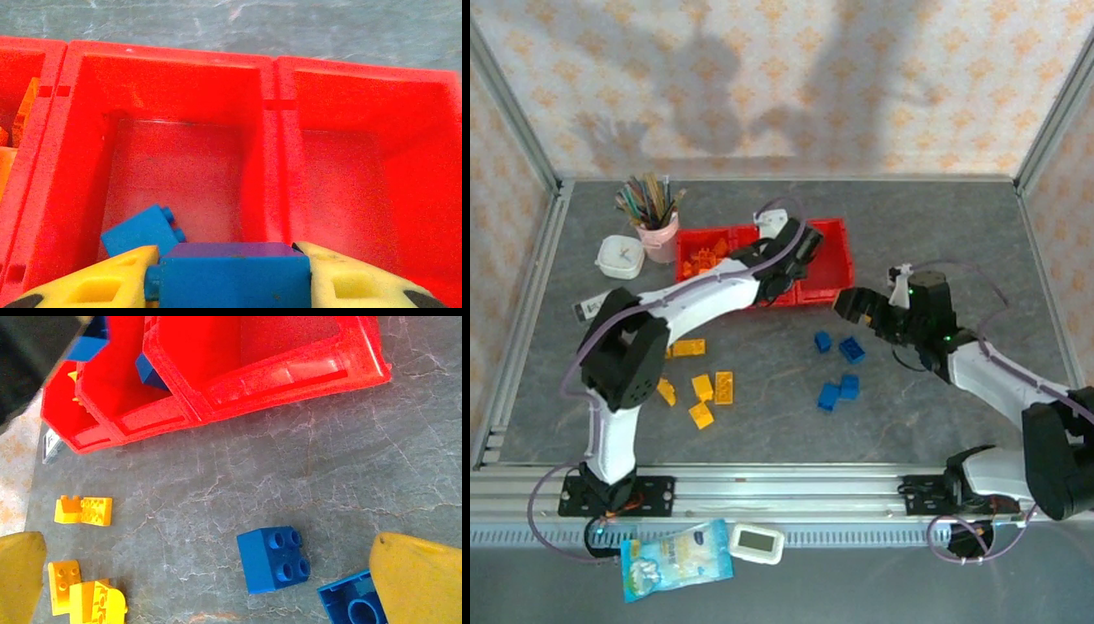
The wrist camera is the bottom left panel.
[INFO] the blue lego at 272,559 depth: 17.3cm
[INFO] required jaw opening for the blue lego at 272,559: 3.5cm
